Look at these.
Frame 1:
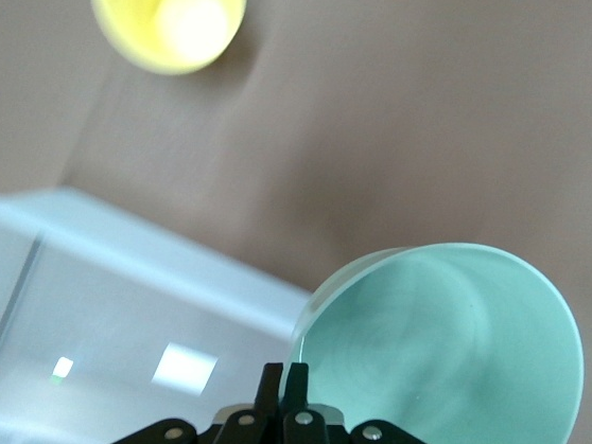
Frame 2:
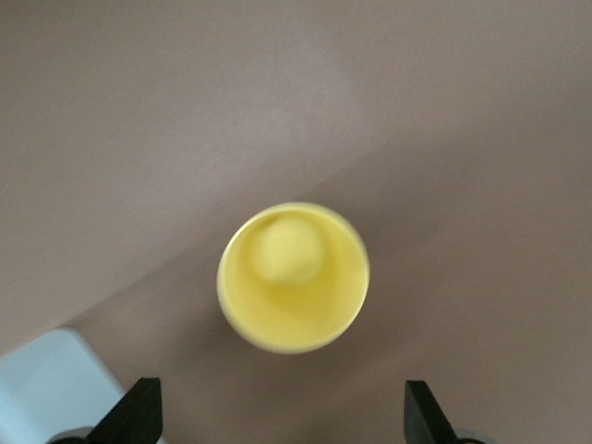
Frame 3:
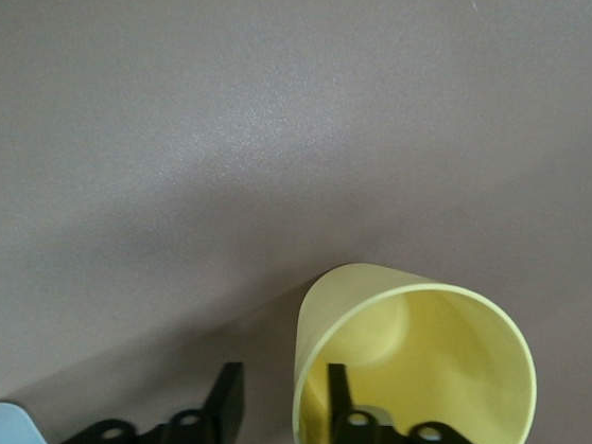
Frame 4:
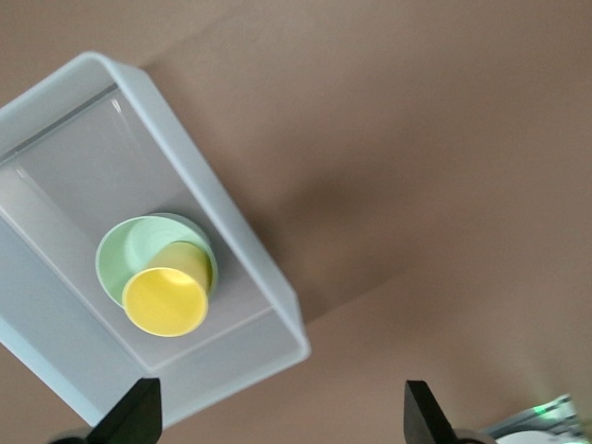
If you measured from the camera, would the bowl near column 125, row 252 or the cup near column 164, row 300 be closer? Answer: cup
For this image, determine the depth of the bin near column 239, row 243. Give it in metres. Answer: 0.369
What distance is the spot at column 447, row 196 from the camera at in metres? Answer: 0.452
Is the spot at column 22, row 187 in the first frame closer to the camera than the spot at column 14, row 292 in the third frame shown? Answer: No.
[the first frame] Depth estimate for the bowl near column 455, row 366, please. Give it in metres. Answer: 0.206
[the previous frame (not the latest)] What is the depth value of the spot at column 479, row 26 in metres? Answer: 0.194
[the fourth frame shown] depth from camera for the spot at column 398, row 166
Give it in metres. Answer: 0.439
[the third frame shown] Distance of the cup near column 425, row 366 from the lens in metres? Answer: 0.182
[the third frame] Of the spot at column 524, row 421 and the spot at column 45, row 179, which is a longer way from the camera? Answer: spot at column 45, row 179
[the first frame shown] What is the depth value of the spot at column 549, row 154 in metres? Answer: 0.360
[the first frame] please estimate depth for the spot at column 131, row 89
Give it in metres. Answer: 0.308
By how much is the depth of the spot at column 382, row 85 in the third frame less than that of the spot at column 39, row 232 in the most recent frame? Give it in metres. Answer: 0.263
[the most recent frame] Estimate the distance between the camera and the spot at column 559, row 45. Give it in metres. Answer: 0.400
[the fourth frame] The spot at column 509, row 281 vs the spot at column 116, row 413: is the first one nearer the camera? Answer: No.
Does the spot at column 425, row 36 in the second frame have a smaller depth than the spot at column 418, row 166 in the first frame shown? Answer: Yes.
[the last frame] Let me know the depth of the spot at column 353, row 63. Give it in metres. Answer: 0.402
